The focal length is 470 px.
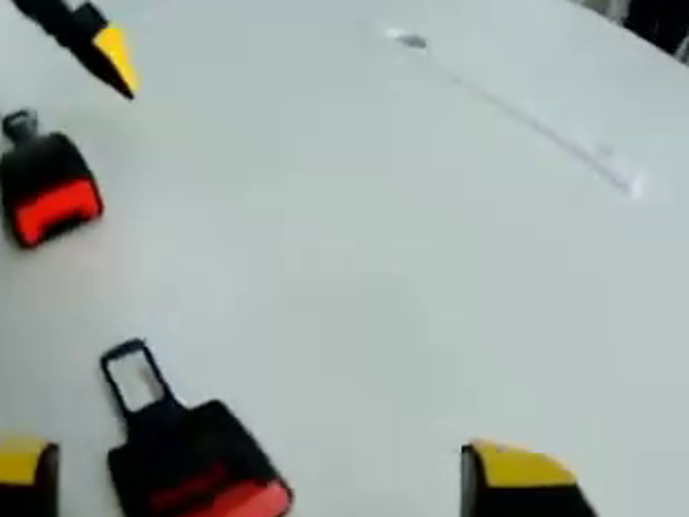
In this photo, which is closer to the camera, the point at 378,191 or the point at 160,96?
the point at 378,191

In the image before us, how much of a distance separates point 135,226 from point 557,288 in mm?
234

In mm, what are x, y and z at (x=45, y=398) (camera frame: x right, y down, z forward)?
(-119, 60, 157)

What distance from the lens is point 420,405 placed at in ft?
0.616

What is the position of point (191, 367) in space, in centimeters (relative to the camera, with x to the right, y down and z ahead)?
(-6.2, 4.6, 18.1)

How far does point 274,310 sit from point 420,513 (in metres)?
0.109

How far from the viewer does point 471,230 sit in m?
0.263

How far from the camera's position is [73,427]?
0.499ft

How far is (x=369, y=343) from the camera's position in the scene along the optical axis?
20.4cm

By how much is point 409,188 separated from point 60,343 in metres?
0.209

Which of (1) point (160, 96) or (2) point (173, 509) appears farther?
(1) point (160, 96)

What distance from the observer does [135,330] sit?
18.7 centimetres

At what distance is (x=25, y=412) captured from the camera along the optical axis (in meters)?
0.150

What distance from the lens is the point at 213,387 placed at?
0.581ft

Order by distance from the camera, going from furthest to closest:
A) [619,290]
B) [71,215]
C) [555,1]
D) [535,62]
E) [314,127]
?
[555,1], [535,62], [314,127], [619,290], [71,215]

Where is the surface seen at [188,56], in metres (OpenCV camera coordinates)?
(-0.131, -0.181, 0.370)

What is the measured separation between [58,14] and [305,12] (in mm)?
336

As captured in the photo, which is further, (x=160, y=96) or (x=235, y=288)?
(x=160, y=96)

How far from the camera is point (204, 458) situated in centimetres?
13.1

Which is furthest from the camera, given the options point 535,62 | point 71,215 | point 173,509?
point 535,62

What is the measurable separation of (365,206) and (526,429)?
0.480 ft

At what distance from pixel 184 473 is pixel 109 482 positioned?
0.141 feet

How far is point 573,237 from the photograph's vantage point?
27.6 cm
